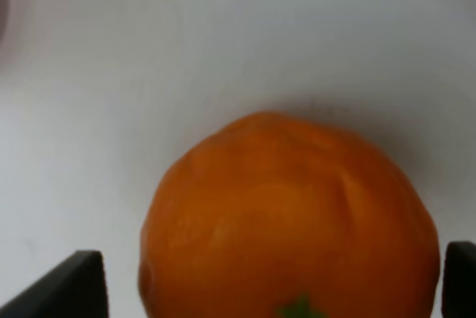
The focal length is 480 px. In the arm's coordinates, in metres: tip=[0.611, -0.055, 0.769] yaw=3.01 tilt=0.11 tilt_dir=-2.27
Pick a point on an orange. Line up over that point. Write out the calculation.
Orange: at (285, 229)
Where the gripper would land: (275, 272)
Gap right in the picture ≈ 0.001 m
Gap up in the picture ≈ 0.017 m
Picture right, in the arm's axes = (cos(yaw), sin(yaw)) = (cos(3.01), sin(3.01)) = (-0.991, 0.131)
Picture up, in the arm's axes = (-sin(yaw), cos(yaw)) = (-0.131, -0.991)
Move = gap right * picture right + gap up * picture up = 0.001 * (-0.991, 0.131) + 0.017 * (-0.131, -0.991) = (-0.003, -0.017) m
Target = tip + move = (0.611, -0.055) + (-0.003, -0.017) = (0.608, -0.072) m
Distance to move = sqrt((-0.003)^2 + (-0.017)^2) = 0.017 m
Lined up before moving (within 0.02 m)? 0.017 < 0.02, so yes
